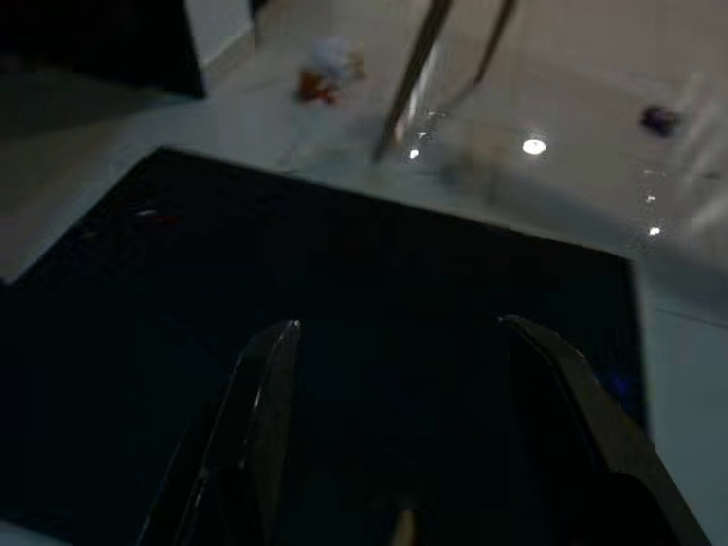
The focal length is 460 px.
As far as I can tell, point 265,354 is 8.8 centimeters from the camera.
Relative to the camera, point 639,319 sits at a depth of 94.3 centimeters.
Between point 93,228 and point 226,462, the one lying at greater depth is point 93,228.
